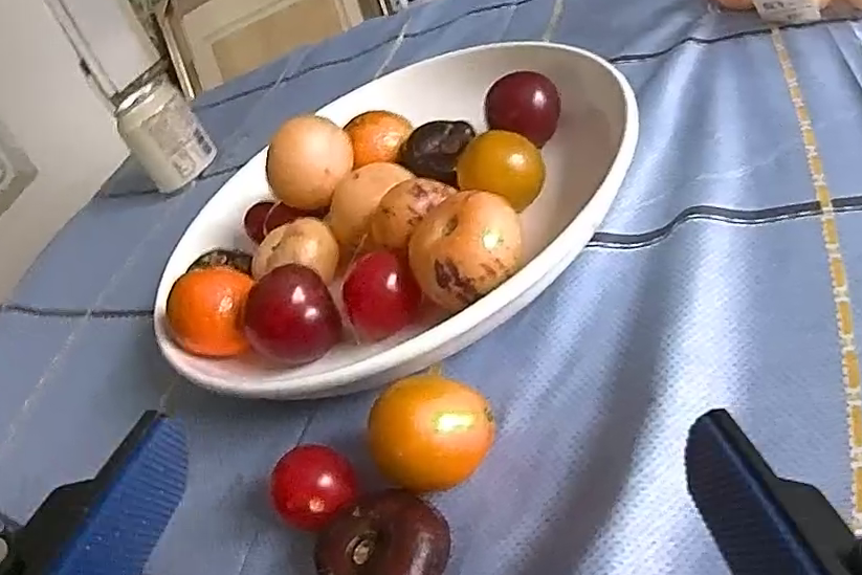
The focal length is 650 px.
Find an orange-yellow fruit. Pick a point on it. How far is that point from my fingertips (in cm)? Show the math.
Where the fingertips would meet: pixel (438, 420), depth ≈ 12.9 cm
Orange-yellow fruit: pixel (431, 430), depth ≈ 18.3 cm
Ahead = object depth - fingertip depth = 18.3 - 12.9 = 5.4 cm
Right of the fingertips ≈ -0.2 cm
Down from the fingertips ≈ 1.8 cm
Total distance = √(ahead² + right² + down²) = √(5.4² + (-0.2)² + 1.8²) = 5.7 cm
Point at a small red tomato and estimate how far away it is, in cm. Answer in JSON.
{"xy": [313, 484], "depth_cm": 19.3}
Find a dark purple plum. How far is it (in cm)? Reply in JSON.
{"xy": [382, 550], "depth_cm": 17.0}
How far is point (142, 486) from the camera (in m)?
0.093
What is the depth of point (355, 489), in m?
0.199
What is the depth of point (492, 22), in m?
0.507
